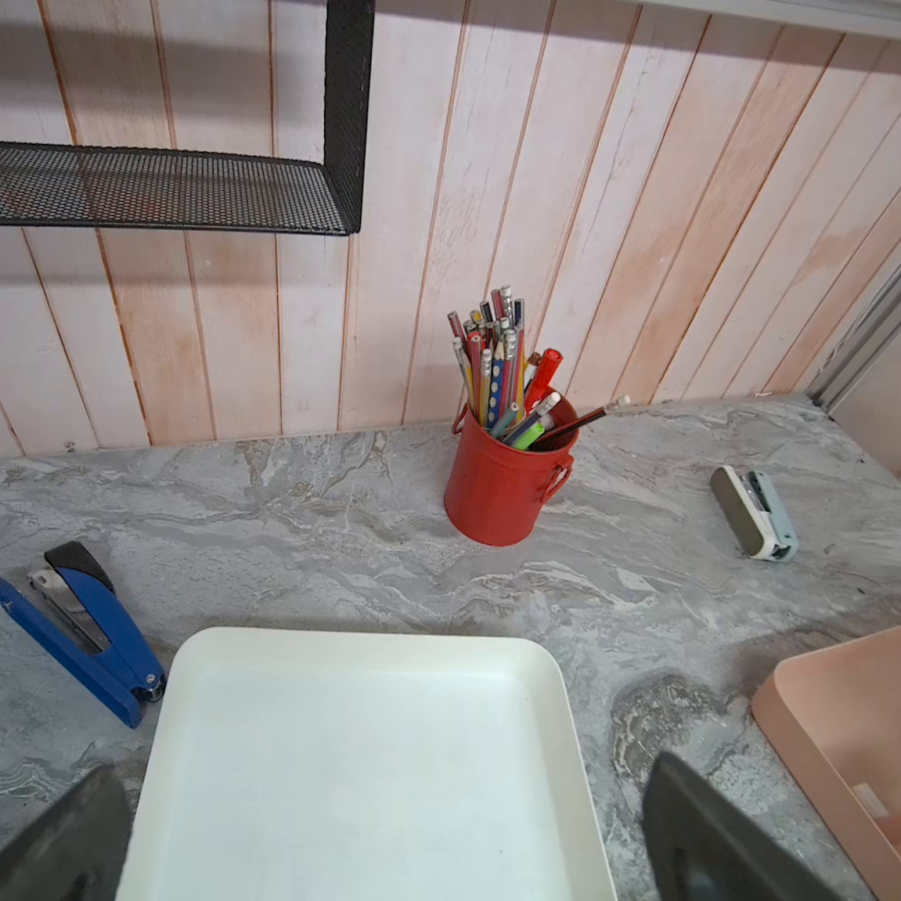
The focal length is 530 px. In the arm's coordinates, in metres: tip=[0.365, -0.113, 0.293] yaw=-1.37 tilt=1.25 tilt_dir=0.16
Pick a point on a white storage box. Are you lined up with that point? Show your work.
White storage box: at (364, 772)
Going straight down, the gripper lands: below the image
Offset right in the image ≈ 0.013 m
Offset up in the image ≈ 0.085 m
Image right, in the arm's axes = (cos(yaw), sin(yaw)) = (cos(-1.37), sin(-1.37)) = (0.199, -0.980)
Image up, in the arm's axes = (-sin(yaw), cos(yaw)) = (0.980, 0.199)
Move = offset right * image right + offset up * image up = 0.013 * (0.199, -0.980) + 0.085 * (0.980, 0.199) = (0.086, 0.004) m
New position = tip + move = (0.365, -0.113) + (0.086, 0.004) = (0.451, -0.109) m
Distance to move = sqrt(0.086^2 + 0.004^2) = 0.086 m
Lined up (within 0.02 m)? 0.086 >= 0.02, so no
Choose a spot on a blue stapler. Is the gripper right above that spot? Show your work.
Blue stapler: at (85, 628)
Going straight down, the gripper lands: below the image
Offset right in the image ≈ -0.187 m
Offset up in the image ≈ 0.163 m
Image right, in the arm's axes = (cos(yaw), sin(yaw)) = (cos(-1.37), sin(-1.37)) = (0.199, -0.980)
Image up, in the arm's axes = (-sin(yaw), cos(yaw)) = (0.980, 0.199)
Move = offset right * image right + offset up * image up = -0.187 * (0.199, -0.980) + 0.163 * (0.980, 0.199) = (0.123, 0.216) m
New position = tip + move = (0.365, -0.113) + (0.123, 0.216) = (0.488, 0.103) m
Distance to move = sqrt(0.123^2 + 0.216^2) = 0.249 m
Lined up (within 0.02 m)? 0.249 >= 0.02, so no
